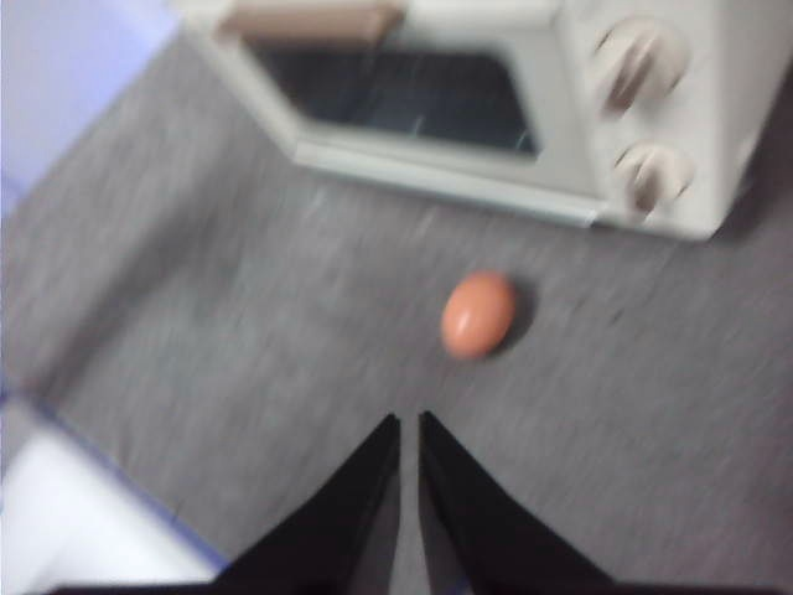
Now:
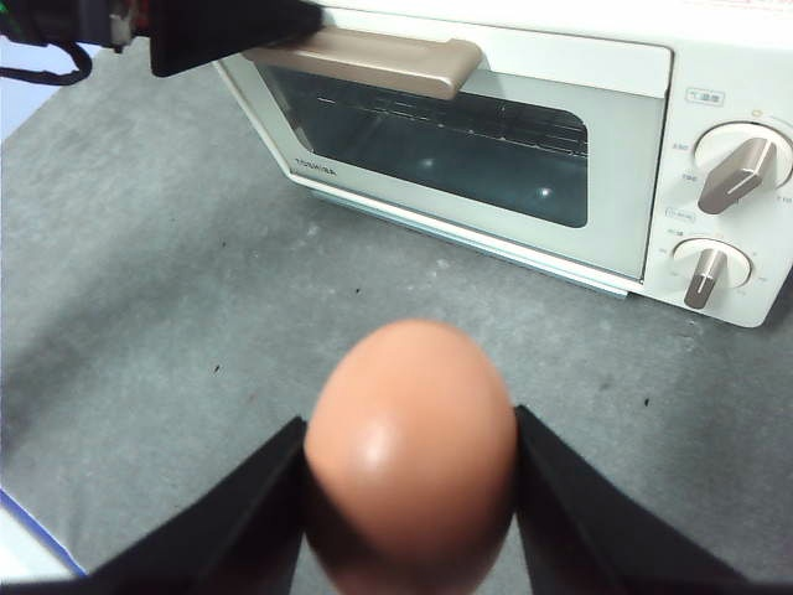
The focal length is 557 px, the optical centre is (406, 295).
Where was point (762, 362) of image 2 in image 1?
[730, 268]
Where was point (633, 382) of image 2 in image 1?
[606, 300]
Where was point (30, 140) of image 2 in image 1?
[81, 154]
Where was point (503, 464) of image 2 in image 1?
on the gripper
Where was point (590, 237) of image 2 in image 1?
[548, 165]
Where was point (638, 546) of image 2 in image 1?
on the gripper
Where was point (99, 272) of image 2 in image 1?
[141, 258]
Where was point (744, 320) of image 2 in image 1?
[700, 226]
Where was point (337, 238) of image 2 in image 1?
[340, 204]
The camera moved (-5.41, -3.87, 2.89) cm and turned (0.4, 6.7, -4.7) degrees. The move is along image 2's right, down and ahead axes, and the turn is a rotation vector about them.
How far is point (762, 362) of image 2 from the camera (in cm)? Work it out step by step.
Same point in image 1: (730, 268)
Lens distortion: small
Without the rotation = (730, 268) rotated by (-0.4, -6.7, 4.7) degrees = (649, 296)
Parallax in x = 649 - 762 = -113 px
Pixels from centre = 649 - 406 = 243 px
Depth = (focal length * move right - pixels from centre * move ahead) / parallax = (557 * (-5.41) - 243 * 2.89) / (-113) = (-3013.37 - 702.27) / (-113) = -3715.64 / (-113) = 32.9 cm
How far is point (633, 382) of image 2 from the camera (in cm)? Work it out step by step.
Same point in image 1: (606, 300)
Lens distortion: small
Without the rotation = (606, 300) rotated by (-0.4, -6.7, 4.7) degrees = (534, 317)
Parallax in x = 534 - 633 = -99 px
Pixels from centre = 534 - 406 = 128 px
Depth = (focal length * move right - pixels from centre * move ahead) / parallax = (557 * (-5.41) - 128 * 2.89) / (-99) = (-3013.37 - 369.92) / (-99) = -3383.29 / (-99) = 34.2 cm
